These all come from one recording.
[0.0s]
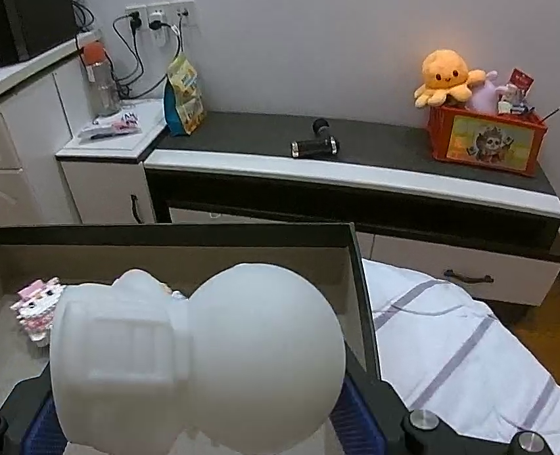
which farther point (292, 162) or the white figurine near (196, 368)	point (292, 162)
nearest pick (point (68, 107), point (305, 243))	point (305, 243)
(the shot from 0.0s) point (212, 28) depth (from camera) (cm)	114.6
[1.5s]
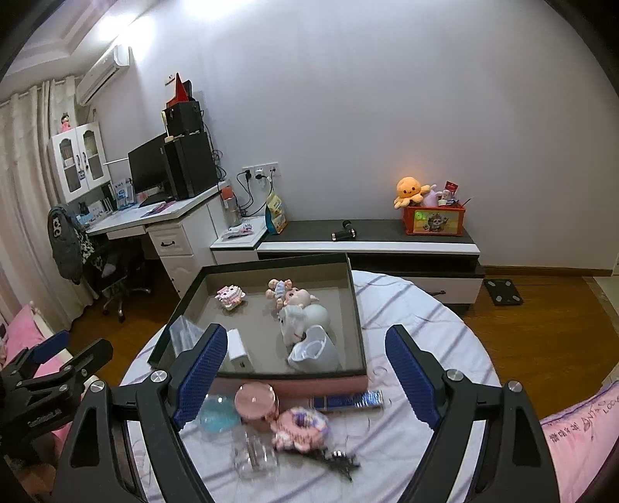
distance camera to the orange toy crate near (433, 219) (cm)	108.3
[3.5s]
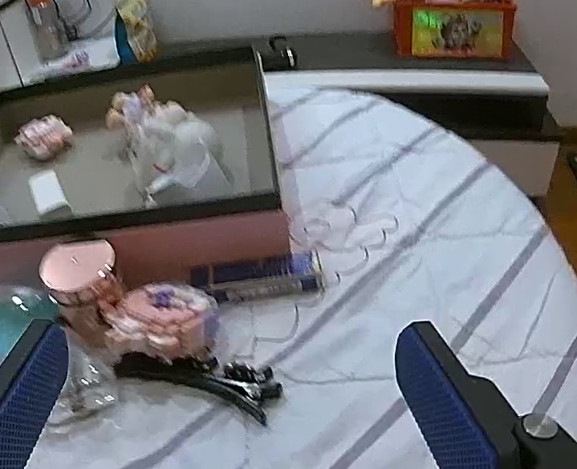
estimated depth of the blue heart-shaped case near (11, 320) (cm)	27.3
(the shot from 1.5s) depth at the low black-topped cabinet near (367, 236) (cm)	121.0
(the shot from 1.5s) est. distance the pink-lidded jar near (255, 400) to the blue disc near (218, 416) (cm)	7.6
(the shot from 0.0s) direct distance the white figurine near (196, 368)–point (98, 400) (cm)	2.2
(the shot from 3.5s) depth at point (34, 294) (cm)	28.0
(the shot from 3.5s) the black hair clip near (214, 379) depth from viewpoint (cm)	24.2
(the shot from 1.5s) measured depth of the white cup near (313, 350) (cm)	27.0
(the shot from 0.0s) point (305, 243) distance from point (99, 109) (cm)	122.3
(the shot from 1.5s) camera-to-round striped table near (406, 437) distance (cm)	18.6
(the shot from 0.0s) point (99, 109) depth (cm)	123.8
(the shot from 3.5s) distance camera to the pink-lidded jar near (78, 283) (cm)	24.4
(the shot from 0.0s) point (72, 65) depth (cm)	109.0
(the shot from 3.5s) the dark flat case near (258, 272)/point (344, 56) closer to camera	dark flat case near (258, 272)
